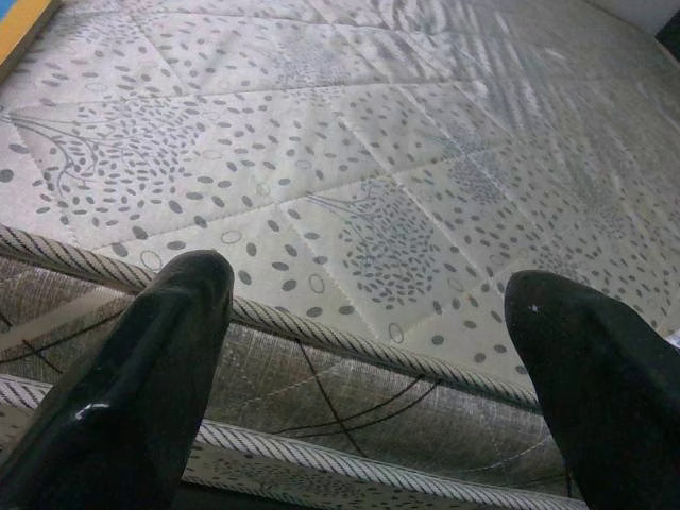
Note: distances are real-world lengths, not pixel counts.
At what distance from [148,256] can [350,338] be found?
0.101m

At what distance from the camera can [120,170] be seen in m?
0.216

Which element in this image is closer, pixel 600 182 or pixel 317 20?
pixel 317 20

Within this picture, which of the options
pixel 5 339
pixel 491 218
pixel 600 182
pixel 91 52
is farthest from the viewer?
pixel 600 182

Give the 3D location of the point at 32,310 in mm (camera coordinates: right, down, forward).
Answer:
(-127, 22, 173)

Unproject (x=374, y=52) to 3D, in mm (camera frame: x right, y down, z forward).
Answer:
(29, -199, 418)

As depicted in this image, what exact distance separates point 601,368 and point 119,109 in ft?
0.857

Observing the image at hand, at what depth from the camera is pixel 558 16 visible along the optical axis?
2.960 feet

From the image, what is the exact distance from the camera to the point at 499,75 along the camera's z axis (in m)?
0.524

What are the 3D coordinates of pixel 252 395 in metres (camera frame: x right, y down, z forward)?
(-0.043, 0.065, 0.202)

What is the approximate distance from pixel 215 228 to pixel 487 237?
189 mm

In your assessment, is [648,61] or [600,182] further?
[648,61]

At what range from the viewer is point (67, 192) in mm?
197

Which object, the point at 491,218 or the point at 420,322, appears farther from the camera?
the point at 491,218

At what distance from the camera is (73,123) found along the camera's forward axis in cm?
22.2

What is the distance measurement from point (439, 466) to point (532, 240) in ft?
0.603

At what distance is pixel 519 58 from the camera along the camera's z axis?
60.1 centimetres

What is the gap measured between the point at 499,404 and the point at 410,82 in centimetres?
30.6

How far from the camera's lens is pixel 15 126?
0.680 ft

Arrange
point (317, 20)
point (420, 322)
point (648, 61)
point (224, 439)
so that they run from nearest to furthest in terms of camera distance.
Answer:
point (224, 439) → point (420, 322) → point (317, 20) → point (648, 61)

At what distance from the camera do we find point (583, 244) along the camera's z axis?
14.10 inches

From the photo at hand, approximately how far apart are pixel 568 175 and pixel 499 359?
0.893 feet

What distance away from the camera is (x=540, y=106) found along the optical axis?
51.7 cm
